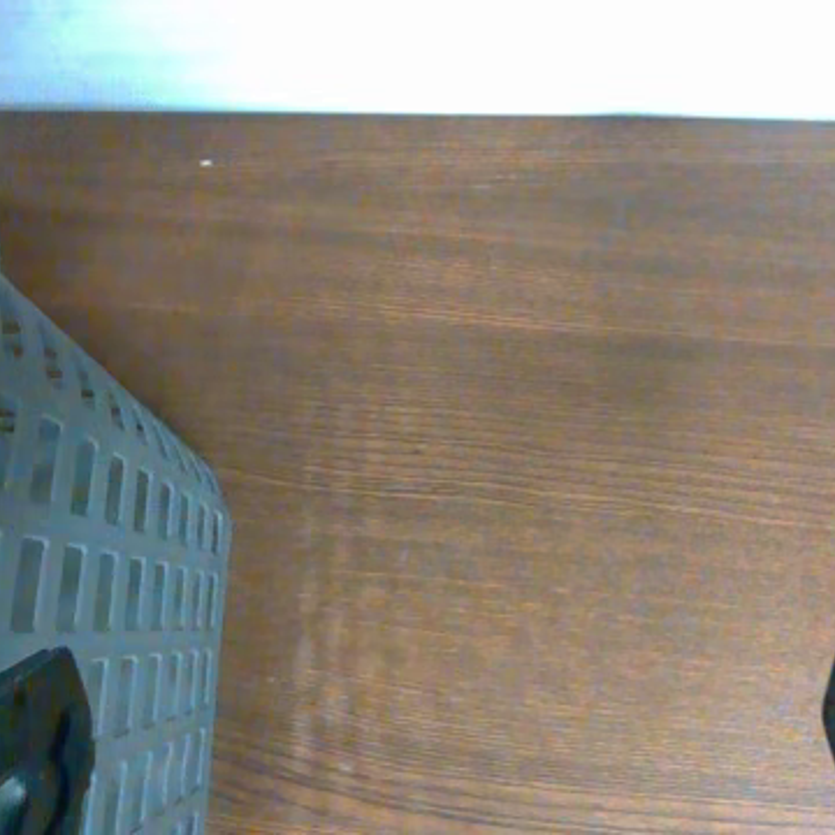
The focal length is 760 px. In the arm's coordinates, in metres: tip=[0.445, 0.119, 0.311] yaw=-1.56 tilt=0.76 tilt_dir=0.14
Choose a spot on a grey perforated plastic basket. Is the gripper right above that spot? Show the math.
Grey perforated plastic basket: at (66, 534)
Going straight down, the gripper lands at: (528, 662)
Offset right in the picture ≈ -0.144 m
Offset up in the picture ≈ 0.040 m
Picture right, in the arm's axes = (cos(yaw), sin(yaw)) = (cos(-1.56), sin(-1.56)) = (0.011, -1.000)
Picture up, in the arm's axes = (-sin(yaw), cos(yaw)) = (1.000, 0.011)
Move = offset right · picture right + offset up · picture up = -0.144 · (0.011, -1.000) + 0.040 · (1.000, 0.011) = (0.038, 0.144) m
Target = tip + move = (0.445, 0.119) + (0.038, 0.144) = (0.483, 0.263) m
Length of the move = √(0.038² + 0.144²) = 0.149 m
Lined up (within 0.02 m)? 0.149 ≥ 0.02, so no
